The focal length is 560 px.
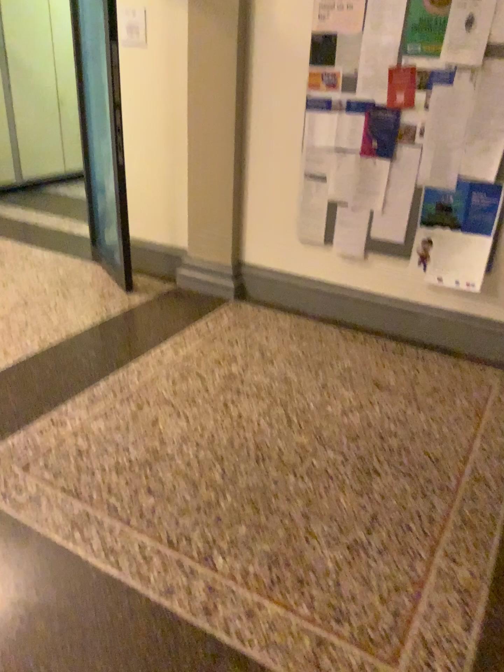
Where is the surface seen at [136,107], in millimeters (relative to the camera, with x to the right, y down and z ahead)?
(-800, -1545, 3914)

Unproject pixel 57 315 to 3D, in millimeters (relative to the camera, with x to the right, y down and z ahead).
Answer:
(-1279, -90, 3707)

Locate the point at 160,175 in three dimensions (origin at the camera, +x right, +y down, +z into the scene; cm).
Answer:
(-65, -110, 402)

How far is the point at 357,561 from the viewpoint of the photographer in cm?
193

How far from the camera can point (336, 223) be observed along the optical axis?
3449mm

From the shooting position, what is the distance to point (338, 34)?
305cm

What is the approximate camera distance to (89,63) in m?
3.98

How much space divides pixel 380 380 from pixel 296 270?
1006mm

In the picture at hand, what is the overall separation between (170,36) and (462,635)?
11.7ft

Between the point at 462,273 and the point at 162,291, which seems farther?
the point at 162,291

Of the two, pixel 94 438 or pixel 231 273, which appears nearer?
pixel 94 438

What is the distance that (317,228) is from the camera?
11.6 feet

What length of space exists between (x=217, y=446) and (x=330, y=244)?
1.60m

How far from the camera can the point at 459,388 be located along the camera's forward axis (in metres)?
3.01

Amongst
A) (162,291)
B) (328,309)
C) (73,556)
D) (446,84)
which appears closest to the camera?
(73,556)

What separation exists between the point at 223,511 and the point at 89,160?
3.18 metres

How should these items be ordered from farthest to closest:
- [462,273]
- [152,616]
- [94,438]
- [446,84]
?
[462,273]
[446,84]
[94,438]
[152,616]

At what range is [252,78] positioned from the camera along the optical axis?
3.42m

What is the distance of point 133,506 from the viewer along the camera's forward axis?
2.13 meters

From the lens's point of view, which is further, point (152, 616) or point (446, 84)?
point (446, 84)

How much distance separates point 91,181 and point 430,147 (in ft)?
8.59

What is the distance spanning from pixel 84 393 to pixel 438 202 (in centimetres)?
216

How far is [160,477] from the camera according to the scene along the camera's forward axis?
2291 mm
